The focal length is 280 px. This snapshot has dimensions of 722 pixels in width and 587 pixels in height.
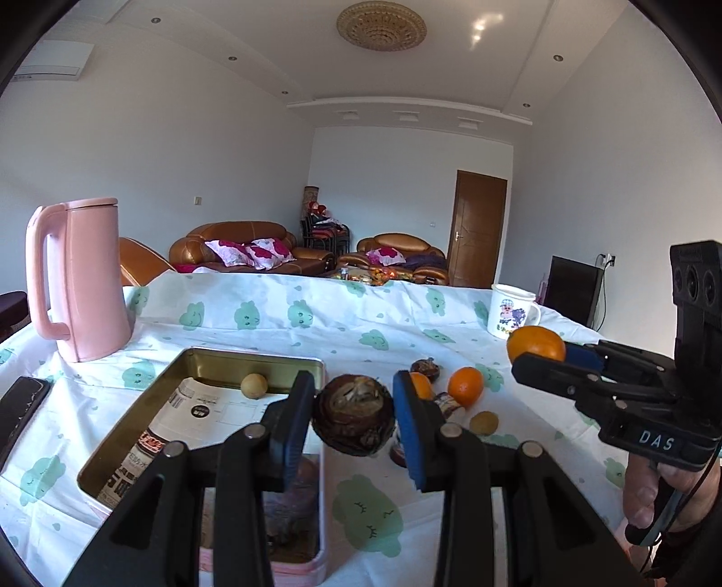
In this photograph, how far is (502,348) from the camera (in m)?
0.45

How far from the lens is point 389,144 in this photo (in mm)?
4091

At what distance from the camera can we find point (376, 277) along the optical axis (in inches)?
93.06

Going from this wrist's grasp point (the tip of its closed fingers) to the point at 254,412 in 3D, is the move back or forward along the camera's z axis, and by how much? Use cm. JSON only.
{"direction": "forward", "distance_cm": 10.6}

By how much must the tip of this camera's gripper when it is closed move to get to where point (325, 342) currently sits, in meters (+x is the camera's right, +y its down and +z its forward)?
(-0.041, 0.014, 0.275)

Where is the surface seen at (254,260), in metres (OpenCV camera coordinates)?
(-0.982, -0.485, 2.604)

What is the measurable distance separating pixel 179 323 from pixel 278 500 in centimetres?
37.5

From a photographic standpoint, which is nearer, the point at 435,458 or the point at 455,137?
the point at 435,458

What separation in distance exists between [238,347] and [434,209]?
4.43 metres

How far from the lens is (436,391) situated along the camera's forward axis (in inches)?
12.13

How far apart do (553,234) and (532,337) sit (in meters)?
3.06

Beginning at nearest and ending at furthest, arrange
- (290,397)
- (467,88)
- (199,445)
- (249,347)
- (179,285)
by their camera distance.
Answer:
(290,397), (199,445), (249,347), (179,285), (467,88)

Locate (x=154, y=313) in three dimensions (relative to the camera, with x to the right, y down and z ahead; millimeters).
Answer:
(-336, 8, 380)

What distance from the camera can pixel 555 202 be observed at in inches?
86.68

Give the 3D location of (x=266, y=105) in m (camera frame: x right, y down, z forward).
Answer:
(-1.228, -2.857, 2.967)

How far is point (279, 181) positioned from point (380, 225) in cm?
180.0

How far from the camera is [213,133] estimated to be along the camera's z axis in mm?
2353

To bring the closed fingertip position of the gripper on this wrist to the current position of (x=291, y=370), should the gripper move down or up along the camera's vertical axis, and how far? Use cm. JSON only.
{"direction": "down", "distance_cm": 2.6}

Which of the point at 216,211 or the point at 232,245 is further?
the point at 216,211

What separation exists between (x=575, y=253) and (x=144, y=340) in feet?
9.16

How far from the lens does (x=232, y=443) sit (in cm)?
7.0

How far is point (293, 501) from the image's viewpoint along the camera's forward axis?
11.8cm

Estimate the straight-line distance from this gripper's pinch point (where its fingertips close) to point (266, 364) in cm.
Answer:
15.9

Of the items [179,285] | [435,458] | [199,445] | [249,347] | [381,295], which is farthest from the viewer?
[381,295]

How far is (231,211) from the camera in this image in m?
3.01

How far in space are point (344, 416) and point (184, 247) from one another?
8.938ft
